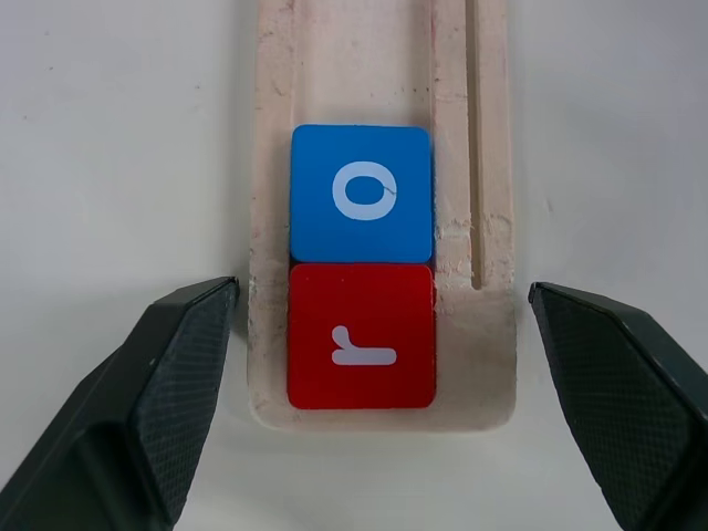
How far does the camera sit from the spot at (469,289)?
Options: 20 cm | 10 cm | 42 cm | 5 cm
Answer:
10 cm
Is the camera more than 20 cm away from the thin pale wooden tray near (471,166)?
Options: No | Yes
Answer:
No
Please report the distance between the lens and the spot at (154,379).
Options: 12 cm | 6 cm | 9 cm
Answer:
6 cm
